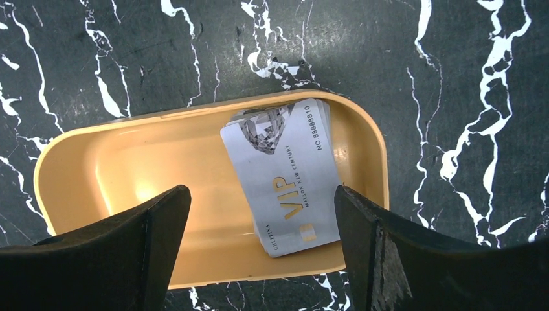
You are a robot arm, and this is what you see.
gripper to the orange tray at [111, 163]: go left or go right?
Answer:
left
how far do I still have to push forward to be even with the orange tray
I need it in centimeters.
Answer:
~3.6 cm
